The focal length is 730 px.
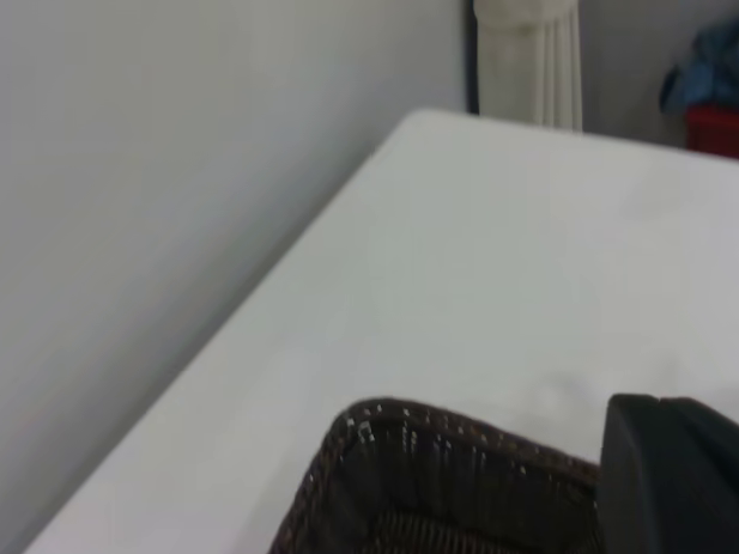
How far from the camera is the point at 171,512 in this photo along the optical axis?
2.080ft

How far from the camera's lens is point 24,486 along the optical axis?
0.669 metres

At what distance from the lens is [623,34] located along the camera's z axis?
1.194 m

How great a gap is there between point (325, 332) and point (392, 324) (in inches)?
2.75

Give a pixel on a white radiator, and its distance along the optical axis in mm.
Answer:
[527, 54], 1068 mm

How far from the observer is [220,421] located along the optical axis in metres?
0.692

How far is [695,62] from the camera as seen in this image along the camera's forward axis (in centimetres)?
111.6

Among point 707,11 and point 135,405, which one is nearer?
point 135,405

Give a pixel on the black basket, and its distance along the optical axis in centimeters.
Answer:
(431, 489), 53.4 centimeters

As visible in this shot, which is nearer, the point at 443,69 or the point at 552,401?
the point at 552,401

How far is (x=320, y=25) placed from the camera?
2.688ft

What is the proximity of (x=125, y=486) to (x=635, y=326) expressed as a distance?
48.5 cm

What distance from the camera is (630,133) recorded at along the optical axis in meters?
1.304

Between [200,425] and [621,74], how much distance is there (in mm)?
934

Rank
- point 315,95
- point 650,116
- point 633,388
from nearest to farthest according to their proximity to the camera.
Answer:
point 633,388
point 315,95
point 650,116

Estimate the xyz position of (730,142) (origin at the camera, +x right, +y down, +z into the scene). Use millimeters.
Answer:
(535, -199, 1094)

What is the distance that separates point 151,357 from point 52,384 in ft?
0.372

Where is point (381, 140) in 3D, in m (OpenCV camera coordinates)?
(0.016, -0.188, 1.008)

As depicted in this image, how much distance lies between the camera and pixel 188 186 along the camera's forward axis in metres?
0.728
